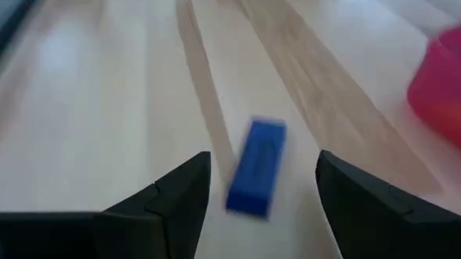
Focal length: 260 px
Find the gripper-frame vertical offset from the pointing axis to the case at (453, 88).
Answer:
Move 27 millimeters up.
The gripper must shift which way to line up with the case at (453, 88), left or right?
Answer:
Going by the photo, right.
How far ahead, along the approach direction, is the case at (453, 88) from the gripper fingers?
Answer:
Around 25 millimeters to go.
